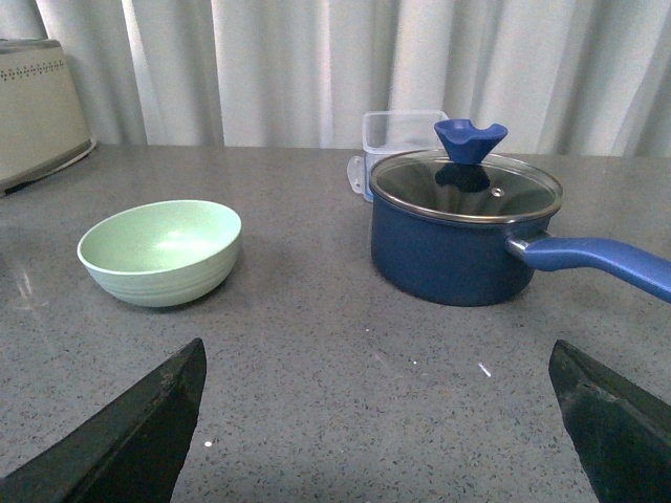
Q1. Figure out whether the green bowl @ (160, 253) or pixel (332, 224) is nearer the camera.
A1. the green bowl @ (160, 253)

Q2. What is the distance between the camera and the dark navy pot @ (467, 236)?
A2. 32.4 centimetres

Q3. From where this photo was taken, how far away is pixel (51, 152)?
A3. 66.5 centimetres

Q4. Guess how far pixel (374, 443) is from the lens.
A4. 25.2 centimetres

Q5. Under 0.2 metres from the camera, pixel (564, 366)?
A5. yes

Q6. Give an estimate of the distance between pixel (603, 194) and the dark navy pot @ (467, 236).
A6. 39.1 centimetres

